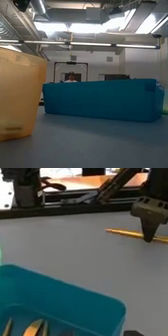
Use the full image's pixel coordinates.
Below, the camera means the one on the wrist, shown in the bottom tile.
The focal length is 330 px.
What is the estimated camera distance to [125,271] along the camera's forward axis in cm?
52.8

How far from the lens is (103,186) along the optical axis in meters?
0.66

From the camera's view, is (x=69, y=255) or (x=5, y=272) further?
(x=69, y=255)

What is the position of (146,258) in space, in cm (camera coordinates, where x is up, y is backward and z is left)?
(-1.1, -55.4, -10.2)

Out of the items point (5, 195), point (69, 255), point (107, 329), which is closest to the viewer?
point (107, 329)

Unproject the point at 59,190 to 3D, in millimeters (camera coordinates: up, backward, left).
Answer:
(128, -717, 53)

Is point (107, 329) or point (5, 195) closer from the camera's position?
point (107, 329)

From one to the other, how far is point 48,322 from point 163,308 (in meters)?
0.16

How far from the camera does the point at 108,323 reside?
403mm

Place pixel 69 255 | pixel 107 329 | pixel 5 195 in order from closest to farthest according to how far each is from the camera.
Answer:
1. pixel 107 329
2. pixel 69 255
3. pixel 5 195

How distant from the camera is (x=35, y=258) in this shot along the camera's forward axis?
0.56 m

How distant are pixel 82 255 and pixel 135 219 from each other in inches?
5.94

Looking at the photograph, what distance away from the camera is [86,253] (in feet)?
1.87

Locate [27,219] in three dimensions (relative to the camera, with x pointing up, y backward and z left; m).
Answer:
(0.063, -0.659, 0.114)

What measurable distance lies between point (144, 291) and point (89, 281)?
8.5 centimetres

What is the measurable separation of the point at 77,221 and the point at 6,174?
0.16 m

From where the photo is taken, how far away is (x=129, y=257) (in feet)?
1.83

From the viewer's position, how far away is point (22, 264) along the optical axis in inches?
21.47

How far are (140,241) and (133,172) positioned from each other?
142mm

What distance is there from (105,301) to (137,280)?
13.9 cm

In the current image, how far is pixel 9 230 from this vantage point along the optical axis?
24.76 inches

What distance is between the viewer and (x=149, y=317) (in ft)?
1.48
